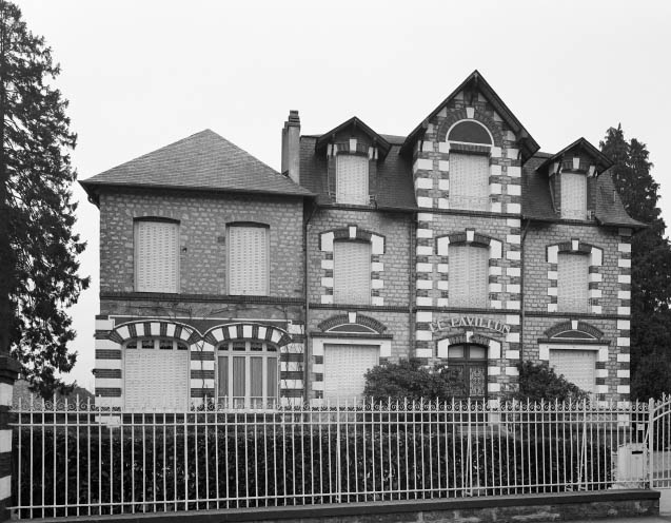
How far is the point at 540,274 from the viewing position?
68.3 ft

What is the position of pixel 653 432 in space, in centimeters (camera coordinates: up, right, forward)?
(-255, 475, 1080)

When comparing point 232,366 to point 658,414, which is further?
point 232,366

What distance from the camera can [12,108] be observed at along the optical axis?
2167 centimetres

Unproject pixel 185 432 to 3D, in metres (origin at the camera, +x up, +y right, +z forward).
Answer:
(-2.11, -1.84, 9.14)

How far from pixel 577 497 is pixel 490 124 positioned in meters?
12.9

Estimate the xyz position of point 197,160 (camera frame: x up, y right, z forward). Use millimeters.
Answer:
(2634, -3612, 19624)

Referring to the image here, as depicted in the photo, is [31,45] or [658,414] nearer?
[658,414]

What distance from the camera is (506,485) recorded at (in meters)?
10.4

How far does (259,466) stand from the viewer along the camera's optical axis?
382 inches

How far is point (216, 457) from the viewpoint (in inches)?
362

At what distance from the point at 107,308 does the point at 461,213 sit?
956cm

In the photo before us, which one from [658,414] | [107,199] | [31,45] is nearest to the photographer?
[658,414]

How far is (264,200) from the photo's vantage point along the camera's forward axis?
750 inches

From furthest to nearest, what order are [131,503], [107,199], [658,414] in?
[107,199] > [658,414] > [131,503]

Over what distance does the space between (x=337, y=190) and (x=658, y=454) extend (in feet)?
37.4

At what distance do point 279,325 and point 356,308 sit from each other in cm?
211

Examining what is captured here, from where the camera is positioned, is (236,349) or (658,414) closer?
(658,414)

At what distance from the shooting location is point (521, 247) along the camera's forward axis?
20.8 meters

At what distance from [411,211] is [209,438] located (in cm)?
1158

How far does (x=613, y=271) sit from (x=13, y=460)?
17450 millimetres

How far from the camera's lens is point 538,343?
20.5 m

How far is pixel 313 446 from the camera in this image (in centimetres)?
990
